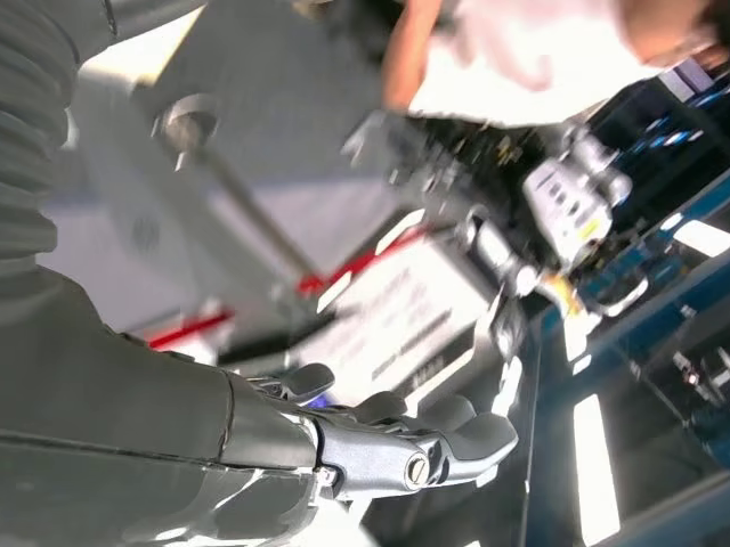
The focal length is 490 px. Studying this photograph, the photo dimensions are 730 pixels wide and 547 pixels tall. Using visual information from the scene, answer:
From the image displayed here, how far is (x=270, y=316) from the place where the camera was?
1.341m

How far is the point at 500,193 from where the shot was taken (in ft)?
6.194

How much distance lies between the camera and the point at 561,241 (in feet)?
5.804

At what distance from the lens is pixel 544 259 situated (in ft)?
6.077

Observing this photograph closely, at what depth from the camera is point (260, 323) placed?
133.1 centimetres
